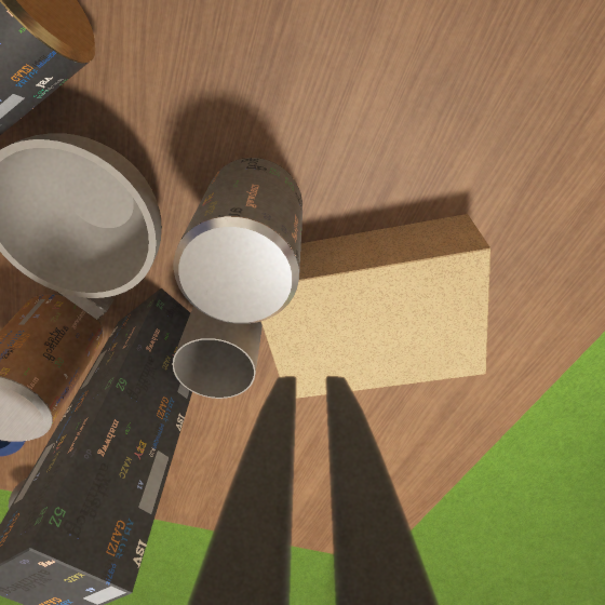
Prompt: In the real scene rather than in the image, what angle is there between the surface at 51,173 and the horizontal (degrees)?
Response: 39

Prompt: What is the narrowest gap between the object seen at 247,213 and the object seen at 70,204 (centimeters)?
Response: 2.6

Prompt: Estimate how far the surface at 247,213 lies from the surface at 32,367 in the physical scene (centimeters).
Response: 21.8

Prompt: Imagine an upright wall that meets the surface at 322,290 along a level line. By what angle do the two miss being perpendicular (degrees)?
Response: 0

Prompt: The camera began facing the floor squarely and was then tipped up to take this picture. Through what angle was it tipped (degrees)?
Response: 36

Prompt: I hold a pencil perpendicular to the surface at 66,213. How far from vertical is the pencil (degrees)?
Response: 36

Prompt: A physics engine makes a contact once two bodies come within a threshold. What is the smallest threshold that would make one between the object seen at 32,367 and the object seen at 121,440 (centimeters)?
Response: 1.5

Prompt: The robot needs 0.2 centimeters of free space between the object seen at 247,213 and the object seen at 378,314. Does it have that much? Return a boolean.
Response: true

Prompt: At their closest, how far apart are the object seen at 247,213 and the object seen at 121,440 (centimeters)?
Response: 8.3

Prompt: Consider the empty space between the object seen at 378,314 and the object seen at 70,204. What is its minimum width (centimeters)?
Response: 7.1

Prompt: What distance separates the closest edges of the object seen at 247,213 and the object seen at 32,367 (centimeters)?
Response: 15.2

